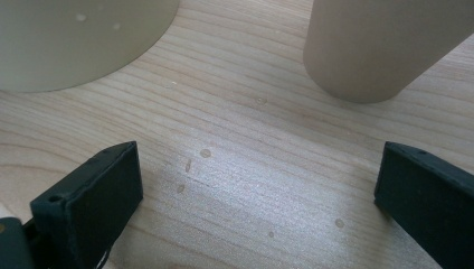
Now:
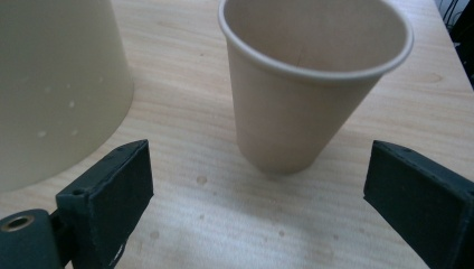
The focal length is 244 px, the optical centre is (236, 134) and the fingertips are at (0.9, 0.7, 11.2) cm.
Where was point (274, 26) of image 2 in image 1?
out of view
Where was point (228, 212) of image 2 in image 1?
[292, 137]
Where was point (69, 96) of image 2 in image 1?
out of view
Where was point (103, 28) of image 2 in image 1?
out of view
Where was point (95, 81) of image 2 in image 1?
out of view
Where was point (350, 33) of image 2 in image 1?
out of view
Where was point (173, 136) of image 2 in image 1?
[227, 49]
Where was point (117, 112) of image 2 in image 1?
[162, 17]
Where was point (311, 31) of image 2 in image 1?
out of view
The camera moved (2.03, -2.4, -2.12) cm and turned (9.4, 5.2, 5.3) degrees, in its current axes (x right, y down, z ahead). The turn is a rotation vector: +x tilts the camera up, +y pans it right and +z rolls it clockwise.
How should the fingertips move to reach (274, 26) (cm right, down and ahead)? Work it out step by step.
Match in image 1: out of view, so can't triangulate
Estimated depth: about 12.9 cm
Right of the camera = (x - centre x) * depth / focal length = (274 - 236) * 12.9 / 244 = 2.0 cm
Down from the camera = (y - centre y) * depth / focal length = (26 - 134) * 12.9 / 244 = -5.7 cm
From the fingertips = (right, down, depth) - fingertips = (2.0, -5.7, 12.9) - (0.9, 0.7, 11.2) = (1.1, -6.4, 1.7) cm
Would closing now pinch that exact spot? no
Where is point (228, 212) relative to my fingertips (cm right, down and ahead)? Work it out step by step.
Match in image 1: (292, 137)
Lens distortion: small
With the camera's turn undone = (292, 137) rotated by (-9.4, -5.2, -5.3) degrees = (272, 173)
Shift in x = 272 - 228 = 44 px
Pixels from centre = 272 - 236 = 36 px
Depth = (focal length * move right - pixels from centre * move ahead) / shift = (244 * 2.03 - 36 * (-2.12)) / 44 = (495.32 - (-76.32)) / 44 = 571.64 / 44 = 13.0 cm
Right of the camera = (x - centre x) * depth / focal length = (228 - 236) * 13.0 / 244 = -0.4 cm
Down from the camera = (y - centre y) * depth / focal length = (212 - 134) * 13.0 / 244 = 4.2 cm
From the fingertips = (right, down, depth) - fingertips = (-0.4, 4.2, 13.0) - (0.9, 0.7, 11.2) = (-1.3, 3.5, 1.8) cm
Would closing now pinch that exact spot? no
